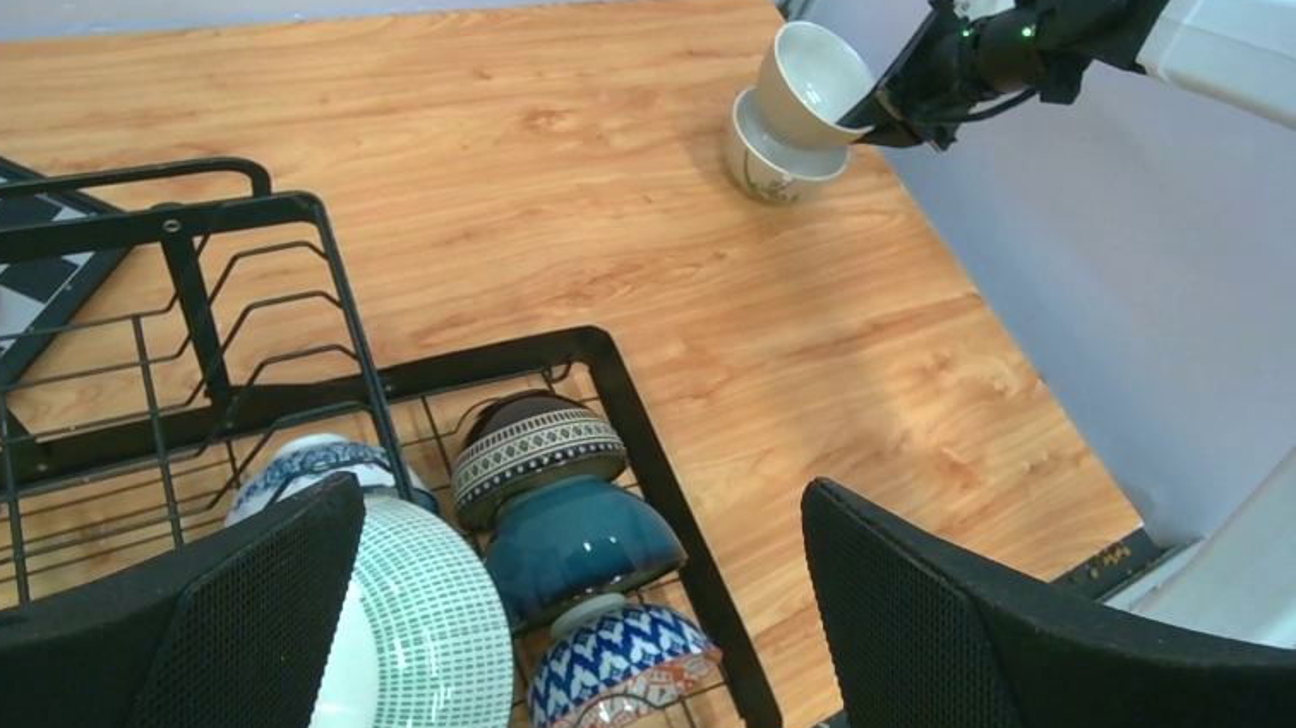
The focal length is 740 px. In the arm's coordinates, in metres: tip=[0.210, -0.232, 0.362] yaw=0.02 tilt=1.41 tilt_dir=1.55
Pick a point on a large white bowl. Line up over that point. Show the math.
Large white bowl: pixel (410, 716)
Where the gripper would land: (503, 601)
Gap right in the image ≈ -0.024 m
Gap up in the image ≈ -0.035 m
Image right, in the arm's axes = (cos(yaw), sin(yaw)) = (cos(0.02), sin(0.02)) = (1.000, 0.020)
Image up, in the arm's axes = (-sin(yaw), cos(yaw)) = (-0.020, 1.000)
Move = gap right × image right + gap up × image up = -0.024 × (1.000, 0.020) + (-0.035) × (-0.020, 1.000) = (-0.023, -0.035) m
Goal = tip + move = (0.210, -0.232) + (-0.023, -0.035) = (0.187, -0.267) m
Length of the move = √((-0.023)² + (-0.035)²) = 0.042 m
Lined up already (within 0.02 m)? 0.042 ≥ 0.02, so no
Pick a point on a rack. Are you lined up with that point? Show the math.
Rack: pixel (71, 494)
Where the gripper would land: (503, 601)
Gap right in the image ≈ -0.229 m
Gap up in the image ≈ 0.109 m
Image right, in the arm's axes = (cos(yaw), sin(yaw)) = (cos(0.02), sin(0.02)) = (1.000, 0.020)
Image up, in the arm's axes = (-sin(yaw), cos(yaw)) = (-0.020, 1.000)
Move = gap right × image right + gap up × image up = -0.229 × (1.000, 0.020) + 0.109 × (-0.020, 1.000) = (-0.231, 0.104) m
Goal = tip + move = (0.210, -0.232) + (-0.231, 0.104) = (-0.021, -0.128) m
Length of the move = √((-0.231)² + 0.104²) = 0.253 m
Lined up (within 0.02 m)? 0.253 ≥ 0.02, so no
